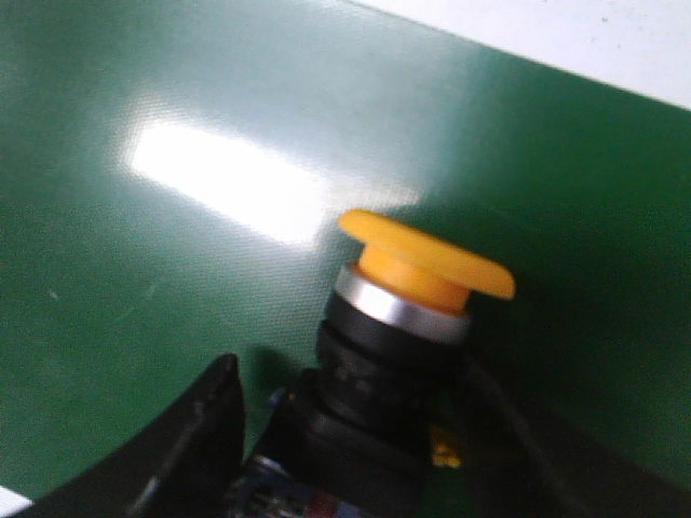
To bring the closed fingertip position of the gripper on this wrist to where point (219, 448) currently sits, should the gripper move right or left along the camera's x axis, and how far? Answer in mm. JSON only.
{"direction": "left", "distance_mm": 25}

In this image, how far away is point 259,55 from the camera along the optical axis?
0.133 m

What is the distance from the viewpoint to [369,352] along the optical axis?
0.101m

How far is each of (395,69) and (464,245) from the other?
0.046 m

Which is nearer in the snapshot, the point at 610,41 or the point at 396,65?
the point at 396,65

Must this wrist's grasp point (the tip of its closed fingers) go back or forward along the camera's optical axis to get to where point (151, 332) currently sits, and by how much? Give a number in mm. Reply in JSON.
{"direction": "forward", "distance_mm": 20}

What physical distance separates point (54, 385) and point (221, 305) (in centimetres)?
4.9

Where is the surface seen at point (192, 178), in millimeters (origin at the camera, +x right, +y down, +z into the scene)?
(-38, -17, 135)

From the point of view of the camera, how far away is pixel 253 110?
0.134 metres

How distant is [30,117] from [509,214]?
0.125 m

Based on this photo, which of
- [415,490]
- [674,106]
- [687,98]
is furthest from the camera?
[687,98]

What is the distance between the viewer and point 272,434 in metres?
0.103

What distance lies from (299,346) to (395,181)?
47 millimetres

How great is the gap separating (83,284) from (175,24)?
0.071 m

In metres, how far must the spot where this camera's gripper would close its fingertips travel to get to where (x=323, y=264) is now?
0.032

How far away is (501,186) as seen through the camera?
0.127 meters

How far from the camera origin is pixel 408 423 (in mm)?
105

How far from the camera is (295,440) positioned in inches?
3.95

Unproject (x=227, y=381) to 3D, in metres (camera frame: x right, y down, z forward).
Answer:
(-0.022, 0.025, 0.100)

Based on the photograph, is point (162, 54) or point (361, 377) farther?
point (162, 54)

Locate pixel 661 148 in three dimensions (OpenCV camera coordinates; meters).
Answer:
(0.073, -0.023, 0.123)

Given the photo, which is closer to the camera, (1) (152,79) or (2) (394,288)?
(2) (394,288)

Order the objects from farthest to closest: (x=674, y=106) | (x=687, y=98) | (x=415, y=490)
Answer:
(x=687, y=98) > (x=674, y=106) > (x=415, y=490)

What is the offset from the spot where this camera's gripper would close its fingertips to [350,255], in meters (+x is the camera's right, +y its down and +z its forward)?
(-0.001, -0.030, 0.015)

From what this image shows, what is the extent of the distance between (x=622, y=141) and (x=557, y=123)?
15 mm

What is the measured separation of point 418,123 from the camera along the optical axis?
0.424ft

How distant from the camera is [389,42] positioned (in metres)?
0.130
